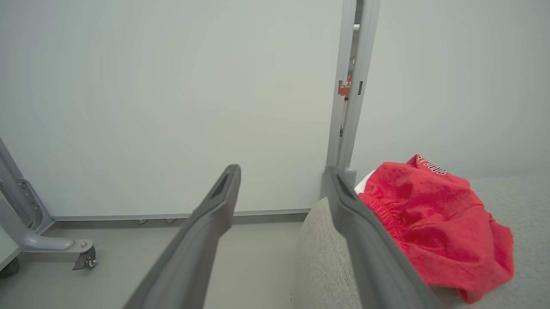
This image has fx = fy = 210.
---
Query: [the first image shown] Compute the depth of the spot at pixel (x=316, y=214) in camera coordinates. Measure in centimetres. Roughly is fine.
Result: 40 centimetres.
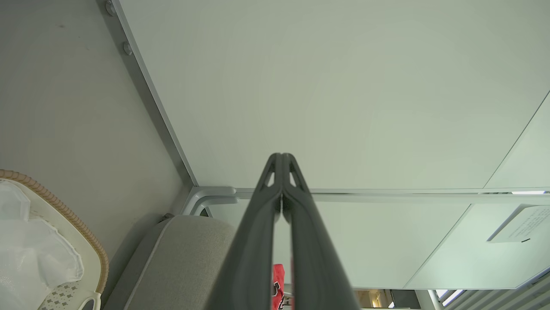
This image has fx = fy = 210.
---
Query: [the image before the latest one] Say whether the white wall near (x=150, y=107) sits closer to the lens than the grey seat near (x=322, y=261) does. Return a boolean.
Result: False
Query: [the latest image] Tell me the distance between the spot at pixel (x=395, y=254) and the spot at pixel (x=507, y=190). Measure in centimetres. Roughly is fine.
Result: 58 centimetres.
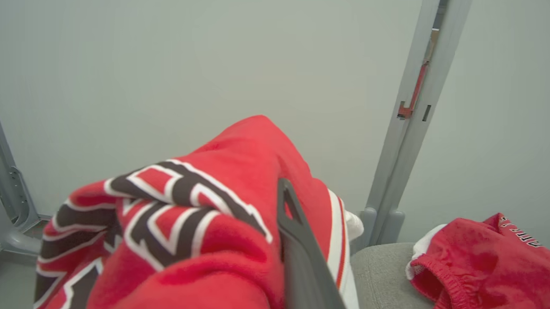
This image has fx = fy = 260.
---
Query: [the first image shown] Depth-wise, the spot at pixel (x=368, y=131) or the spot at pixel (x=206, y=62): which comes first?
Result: The spot at pixel (x=206, y=62).
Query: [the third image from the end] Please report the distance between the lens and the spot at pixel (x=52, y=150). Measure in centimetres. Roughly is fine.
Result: 61 centimetres.
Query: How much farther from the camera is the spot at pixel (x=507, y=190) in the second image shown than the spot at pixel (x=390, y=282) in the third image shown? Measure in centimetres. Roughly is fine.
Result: 45 centimetres.
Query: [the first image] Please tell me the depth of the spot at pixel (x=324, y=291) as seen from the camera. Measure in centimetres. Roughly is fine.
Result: 28 centimetres.
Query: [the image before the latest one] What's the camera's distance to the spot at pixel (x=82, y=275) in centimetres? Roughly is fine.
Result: 37 centimetres.
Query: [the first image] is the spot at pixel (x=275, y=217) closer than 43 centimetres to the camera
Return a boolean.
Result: False
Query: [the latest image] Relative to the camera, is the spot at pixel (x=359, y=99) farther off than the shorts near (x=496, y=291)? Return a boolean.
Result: True
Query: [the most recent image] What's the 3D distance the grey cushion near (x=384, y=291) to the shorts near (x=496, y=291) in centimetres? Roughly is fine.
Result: 12 centimetres.
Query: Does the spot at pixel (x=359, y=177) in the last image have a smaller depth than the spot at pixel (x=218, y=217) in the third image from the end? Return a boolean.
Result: False
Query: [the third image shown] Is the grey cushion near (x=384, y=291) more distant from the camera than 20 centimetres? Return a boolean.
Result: True
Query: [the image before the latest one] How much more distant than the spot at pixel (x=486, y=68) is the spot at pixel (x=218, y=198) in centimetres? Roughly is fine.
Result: 40 centimetres.
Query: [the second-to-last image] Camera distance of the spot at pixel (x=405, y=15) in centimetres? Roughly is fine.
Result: 49 centimetres.
